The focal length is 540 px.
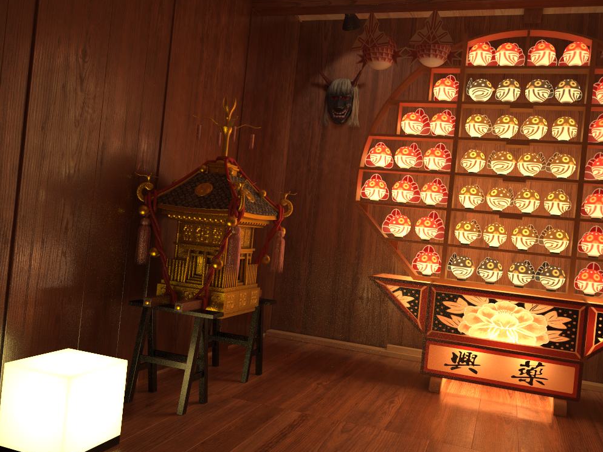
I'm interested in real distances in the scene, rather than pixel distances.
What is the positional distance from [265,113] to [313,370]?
1.84 metres

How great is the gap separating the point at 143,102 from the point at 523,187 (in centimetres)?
255

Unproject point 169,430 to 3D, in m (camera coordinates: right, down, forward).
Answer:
(-0.53, 0.83, 2.23)

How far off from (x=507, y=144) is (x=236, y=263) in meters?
1.79

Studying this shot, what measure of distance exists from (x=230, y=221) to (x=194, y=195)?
318 millimetres

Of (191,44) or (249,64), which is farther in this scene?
(249,64)

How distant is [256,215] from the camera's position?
2713 millimetres

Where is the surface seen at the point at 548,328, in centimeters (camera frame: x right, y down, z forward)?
(138, 57, 290)

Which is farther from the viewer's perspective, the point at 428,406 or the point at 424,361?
the point at 424,361

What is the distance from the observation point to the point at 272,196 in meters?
4.15

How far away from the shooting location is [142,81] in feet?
8.76

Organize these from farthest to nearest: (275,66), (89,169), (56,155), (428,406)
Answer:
(275,66) > (428,406) > (89,169) > (56,155)

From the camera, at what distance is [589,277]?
9.66ft

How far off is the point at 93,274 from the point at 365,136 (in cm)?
235

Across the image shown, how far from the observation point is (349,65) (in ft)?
13.7

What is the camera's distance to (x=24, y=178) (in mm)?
2102

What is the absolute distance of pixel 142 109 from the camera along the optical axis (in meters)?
2.69

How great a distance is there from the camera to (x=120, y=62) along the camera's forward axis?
2.52m

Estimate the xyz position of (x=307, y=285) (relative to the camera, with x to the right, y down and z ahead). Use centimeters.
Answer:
(5, 47, 424)

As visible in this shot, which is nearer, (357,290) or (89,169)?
(89,169)

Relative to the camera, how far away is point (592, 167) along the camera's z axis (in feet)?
9.83

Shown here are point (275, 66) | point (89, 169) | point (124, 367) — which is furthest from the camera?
point (275, 66)

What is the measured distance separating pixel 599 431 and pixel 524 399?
1.63 ft
